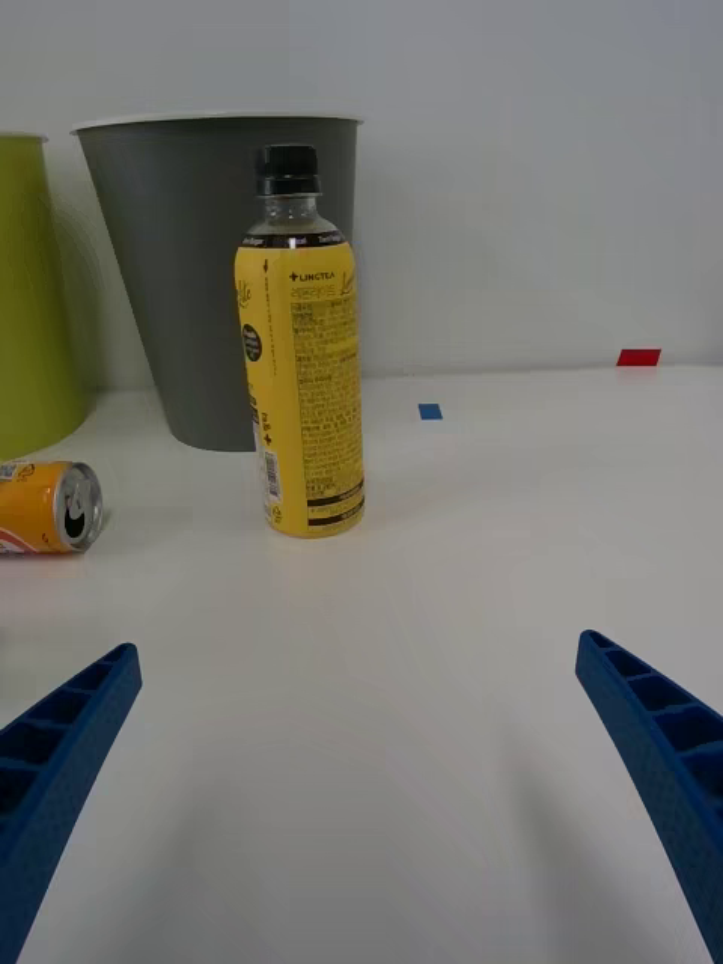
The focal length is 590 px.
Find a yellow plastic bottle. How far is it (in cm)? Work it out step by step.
Position in the image: (302, 359)
Edges: (285, 145), (313, 536)
Apparent size = √((313 − 285)² + (536 − 145)²) = 392 px
True size ≈ 20.5 cm
Distance = focal length × true size ÷ apparent size = 590 × 20.5 ÷ 392 = 30.9 cm
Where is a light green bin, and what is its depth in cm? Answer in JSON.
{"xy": [35, 295], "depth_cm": 45.7}
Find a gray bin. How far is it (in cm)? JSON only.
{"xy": [213, 255], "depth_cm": 38.8}
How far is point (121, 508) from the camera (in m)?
0.397
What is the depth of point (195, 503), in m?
0.400
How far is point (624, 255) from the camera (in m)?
0.582
